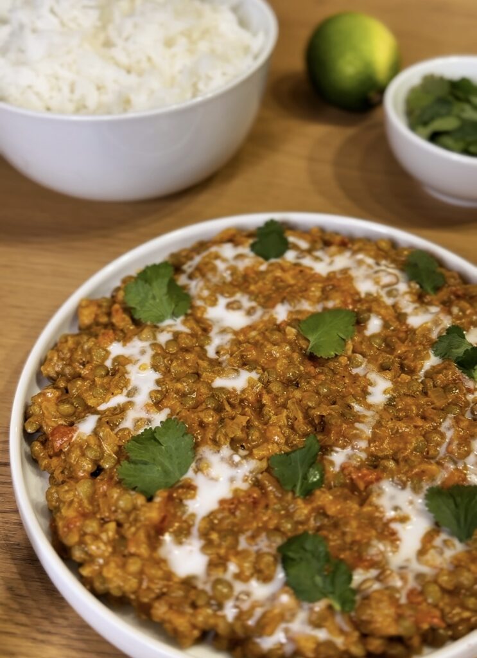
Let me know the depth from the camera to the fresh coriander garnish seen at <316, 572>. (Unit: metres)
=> About 0.372 m.
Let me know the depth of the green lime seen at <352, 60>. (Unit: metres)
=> About 0.553 m.
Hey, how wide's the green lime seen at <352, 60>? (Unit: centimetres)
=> About 5.0 cm.
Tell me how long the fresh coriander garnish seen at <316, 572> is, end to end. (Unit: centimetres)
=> About 3.4 cm.
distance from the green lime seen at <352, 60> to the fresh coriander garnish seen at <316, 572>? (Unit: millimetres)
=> About 296 mm.
